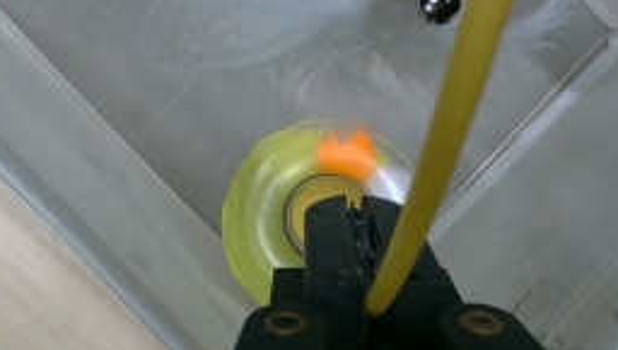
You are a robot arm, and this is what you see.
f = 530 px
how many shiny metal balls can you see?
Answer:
just one
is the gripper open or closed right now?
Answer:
it looks closed, or very nearly so.
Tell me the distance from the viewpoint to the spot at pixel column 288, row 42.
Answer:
12.8 in
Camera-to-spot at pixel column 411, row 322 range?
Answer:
3.1 in
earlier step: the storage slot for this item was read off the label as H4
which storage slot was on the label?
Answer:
slot H4
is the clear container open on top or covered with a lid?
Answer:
it's open on top.
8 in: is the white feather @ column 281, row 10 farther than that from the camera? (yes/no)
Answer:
yes
